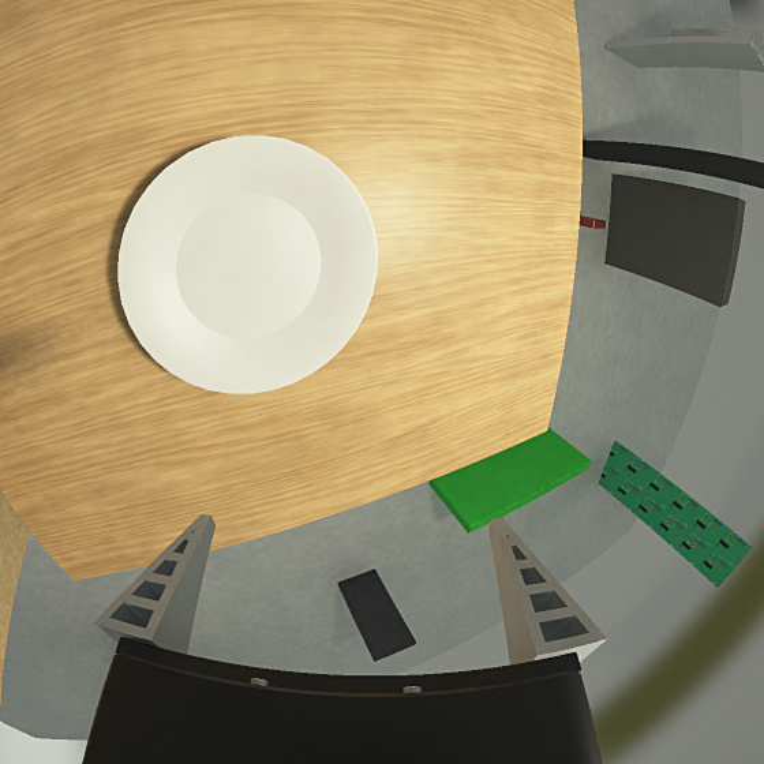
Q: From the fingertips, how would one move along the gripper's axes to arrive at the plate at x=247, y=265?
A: Travel 4.2 inches left, 1.1 inches up and 9.8 inches forward.
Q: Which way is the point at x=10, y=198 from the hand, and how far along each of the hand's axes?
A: The fingertips need to go 12.1 inches left, 5.4 inches up and 6.7 inches forward.
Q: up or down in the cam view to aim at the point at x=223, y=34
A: Up, as the camera sees it.
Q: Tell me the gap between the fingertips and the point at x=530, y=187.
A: Approximately 17.5 inches.
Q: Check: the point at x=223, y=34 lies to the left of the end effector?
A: Yes
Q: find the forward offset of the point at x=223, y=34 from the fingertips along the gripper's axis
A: Close to 10.1 inches.
